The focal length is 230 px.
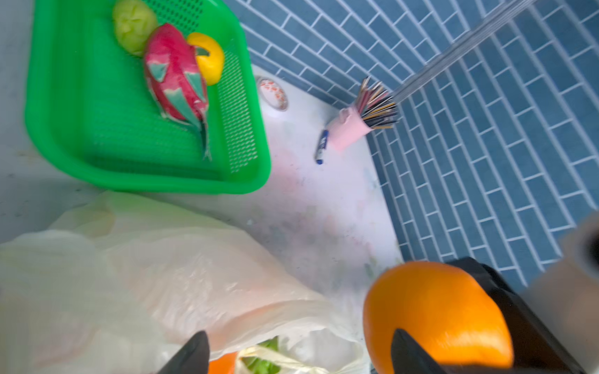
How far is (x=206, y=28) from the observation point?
47.6cm

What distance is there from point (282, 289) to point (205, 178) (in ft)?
0.822

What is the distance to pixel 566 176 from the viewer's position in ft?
1.784

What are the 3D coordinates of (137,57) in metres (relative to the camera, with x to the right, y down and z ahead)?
(-0.272, -0.201, 0.408)

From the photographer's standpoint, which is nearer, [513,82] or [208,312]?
[208,312]

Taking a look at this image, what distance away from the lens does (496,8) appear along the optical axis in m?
0.670

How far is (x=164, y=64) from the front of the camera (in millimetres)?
336

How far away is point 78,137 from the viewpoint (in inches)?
12.13

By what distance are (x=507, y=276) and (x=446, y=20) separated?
25.88 inches

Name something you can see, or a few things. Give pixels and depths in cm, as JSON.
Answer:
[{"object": "handle strip", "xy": [280, 360], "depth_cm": 28.3}]

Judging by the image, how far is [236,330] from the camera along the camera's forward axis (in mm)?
188

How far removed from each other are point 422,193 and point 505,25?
46.8cm

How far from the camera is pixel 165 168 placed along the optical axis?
366mm

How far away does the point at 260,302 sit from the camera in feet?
0.695

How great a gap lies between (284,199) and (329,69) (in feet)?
1.463

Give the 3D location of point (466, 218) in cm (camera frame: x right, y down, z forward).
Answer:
(48.7, 9.0, 67.9)

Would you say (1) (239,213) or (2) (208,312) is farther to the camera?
(1) (239,213)

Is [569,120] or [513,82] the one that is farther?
[513,82]
